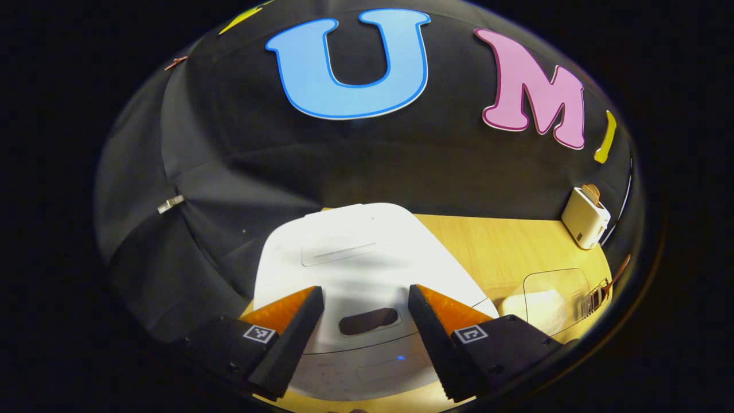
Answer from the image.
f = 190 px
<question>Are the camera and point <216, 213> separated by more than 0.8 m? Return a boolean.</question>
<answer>False</answer>
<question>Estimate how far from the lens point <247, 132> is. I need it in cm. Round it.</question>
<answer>37 cm</answer>
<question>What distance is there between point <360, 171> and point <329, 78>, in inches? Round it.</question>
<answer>10 in</answer>
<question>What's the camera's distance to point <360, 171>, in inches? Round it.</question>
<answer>18 in</answer>
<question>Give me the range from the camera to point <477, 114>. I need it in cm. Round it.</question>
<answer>27 cm</answer>
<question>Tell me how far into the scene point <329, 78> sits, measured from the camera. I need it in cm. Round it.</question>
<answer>26 cm</answer>
